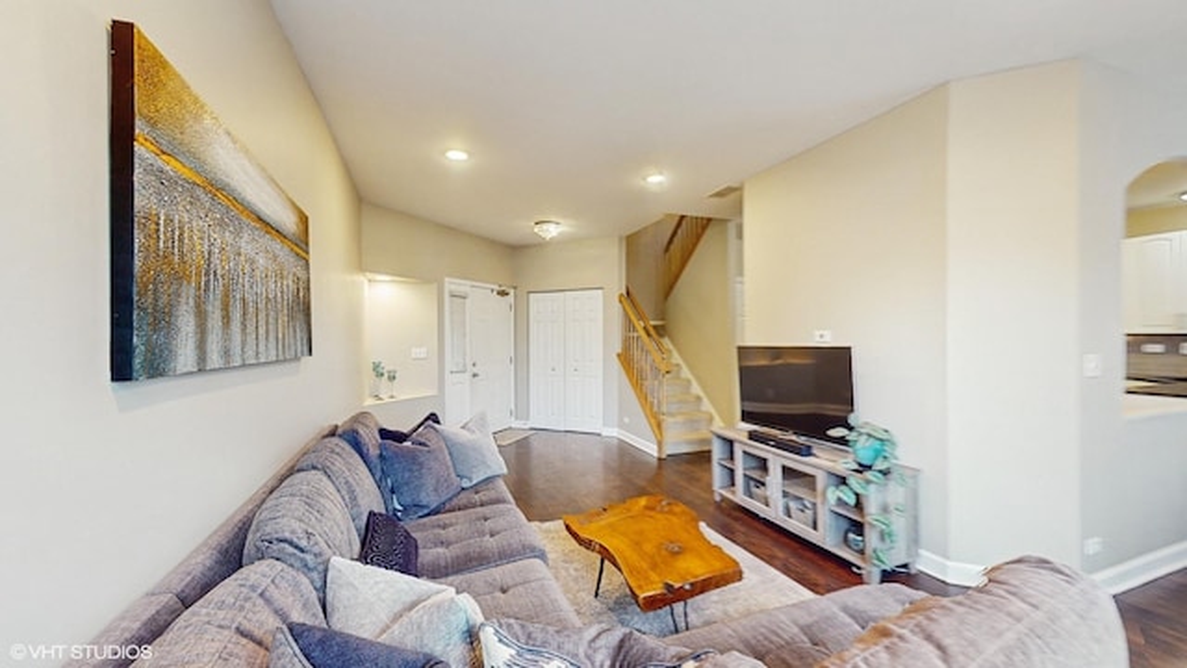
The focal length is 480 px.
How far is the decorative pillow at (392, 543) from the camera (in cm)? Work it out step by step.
Opposite edges: (362, 535), (419, 550)
Actual size ≈ 21.0 cm
Size in pixels = √((419 − 362)² + (550 − 535)²) = 59 px
Depth = focal length × actual size ÷ size in pixels = 480 × 21.0 ÷ 59 = 170.8 cm
